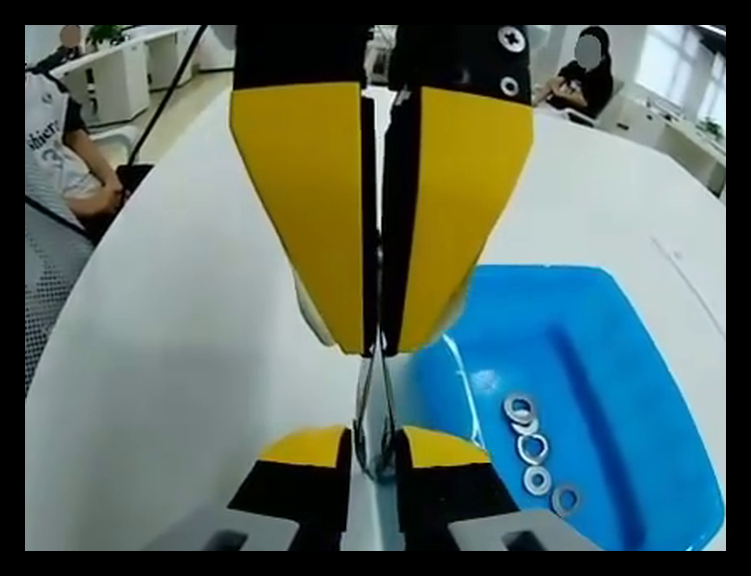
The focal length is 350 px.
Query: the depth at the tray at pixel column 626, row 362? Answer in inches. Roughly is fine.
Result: 6
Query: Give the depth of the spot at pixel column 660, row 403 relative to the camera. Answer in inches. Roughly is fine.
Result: 5
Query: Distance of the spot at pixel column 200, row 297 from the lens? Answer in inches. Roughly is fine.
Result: 8
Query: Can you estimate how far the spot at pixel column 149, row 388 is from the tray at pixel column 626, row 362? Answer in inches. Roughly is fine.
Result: 10
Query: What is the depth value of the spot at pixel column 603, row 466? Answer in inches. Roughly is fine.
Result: 6
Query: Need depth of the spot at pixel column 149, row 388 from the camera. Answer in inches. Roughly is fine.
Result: 6
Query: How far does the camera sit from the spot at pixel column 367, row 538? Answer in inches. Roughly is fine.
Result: 5
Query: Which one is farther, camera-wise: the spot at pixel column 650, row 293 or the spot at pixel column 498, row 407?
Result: spot at pixel column 650, row 293
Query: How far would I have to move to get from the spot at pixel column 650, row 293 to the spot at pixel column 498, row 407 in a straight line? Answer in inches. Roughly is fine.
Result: 8
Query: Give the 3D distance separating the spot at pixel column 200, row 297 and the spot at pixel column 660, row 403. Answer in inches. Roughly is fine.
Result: 10
